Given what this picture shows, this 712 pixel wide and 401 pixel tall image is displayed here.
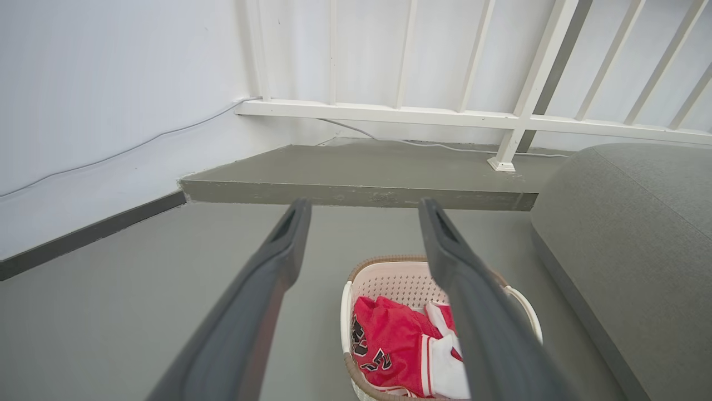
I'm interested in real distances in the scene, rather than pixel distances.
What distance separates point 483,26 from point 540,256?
588 millimetres

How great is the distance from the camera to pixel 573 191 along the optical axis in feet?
1.758

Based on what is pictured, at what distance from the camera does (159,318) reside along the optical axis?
0.511 meters

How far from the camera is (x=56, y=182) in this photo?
21.70 inches

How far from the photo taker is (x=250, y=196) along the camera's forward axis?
0.786 meters

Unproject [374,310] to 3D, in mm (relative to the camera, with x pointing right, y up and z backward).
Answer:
(33, -203, -463)

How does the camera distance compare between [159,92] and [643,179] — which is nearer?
[643,179]

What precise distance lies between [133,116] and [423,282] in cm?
72.6

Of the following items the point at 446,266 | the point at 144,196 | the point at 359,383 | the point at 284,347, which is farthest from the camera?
the point at 144,196

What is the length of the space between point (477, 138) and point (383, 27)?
0.545m

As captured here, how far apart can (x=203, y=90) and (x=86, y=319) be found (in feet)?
1.816

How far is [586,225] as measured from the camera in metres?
0.494

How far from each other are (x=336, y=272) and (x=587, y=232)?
19.97 inches

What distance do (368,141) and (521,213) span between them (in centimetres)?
56.5

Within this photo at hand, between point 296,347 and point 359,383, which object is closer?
point 359,383

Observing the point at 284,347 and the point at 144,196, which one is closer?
the point at 284,347

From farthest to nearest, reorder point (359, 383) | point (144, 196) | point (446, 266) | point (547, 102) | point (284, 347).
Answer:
point (547, 102)
point (144, 196)
point (284, 347)
point (359, 383)
point (446, 266)

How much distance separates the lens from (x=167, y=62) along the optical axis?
23.43 inches

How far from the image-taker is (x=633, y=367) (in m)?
0.383

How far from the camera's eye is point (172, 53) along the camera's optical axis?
59.3cm

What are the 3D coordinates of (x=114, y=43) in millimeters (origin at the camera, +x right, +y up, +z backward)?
(-481, 297, -517)

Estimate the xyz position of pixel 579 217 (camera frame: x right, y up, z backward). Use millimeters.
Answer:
(436, -50, -512)

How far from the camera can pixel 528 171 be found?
91.5 cm
